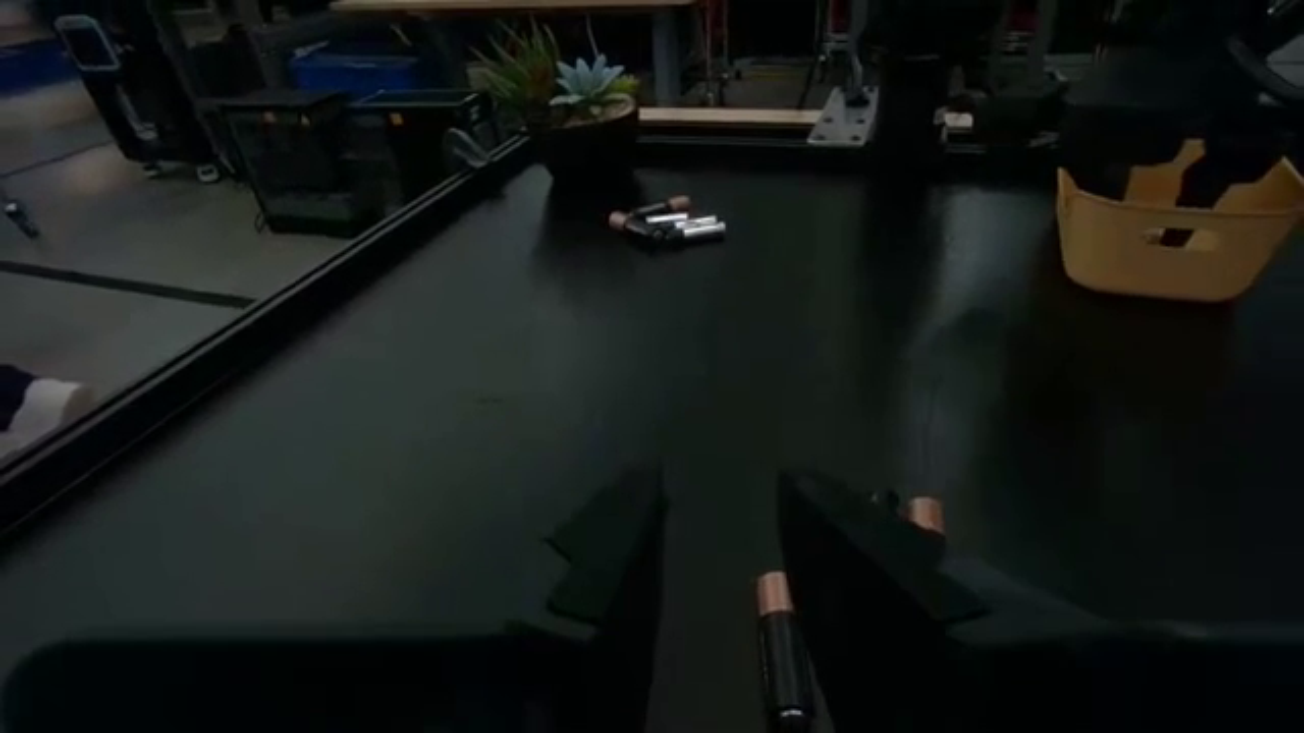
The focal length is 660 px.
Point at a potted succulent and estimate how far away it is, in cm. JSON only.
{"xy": [573, 102], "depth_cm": 52.8}
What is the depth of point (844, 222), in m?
0.48
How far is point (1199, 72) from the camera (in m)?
0.29
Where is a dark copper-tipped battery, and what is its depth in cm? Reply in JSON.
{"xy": [785, 664], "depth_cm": 21.2}
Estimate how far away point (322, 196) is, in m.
2.56
